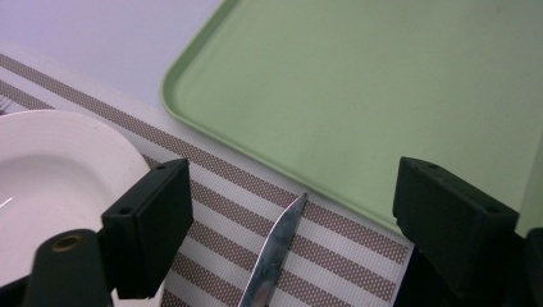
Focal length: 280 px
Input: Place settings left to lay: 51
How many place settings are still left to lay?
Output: There are 51 place settings left to lay.
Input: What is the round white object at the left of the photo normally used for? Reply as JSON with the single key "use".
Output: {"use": "serving and eating food"}
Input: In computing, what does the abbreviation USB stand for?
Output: Universal Serial Bus
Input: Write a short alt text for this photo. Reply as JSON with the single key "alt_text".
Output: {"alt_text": "A robot gripper above a striped placemat set with a white plate and a knife, beside a green tray"}
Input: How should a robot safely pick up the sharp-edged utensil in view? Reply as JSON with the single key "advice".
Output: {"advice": "Grip it by the handle and keep the blade pointed away from people"}
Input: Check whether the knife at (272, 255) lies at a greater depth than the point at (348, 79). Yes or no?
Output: no
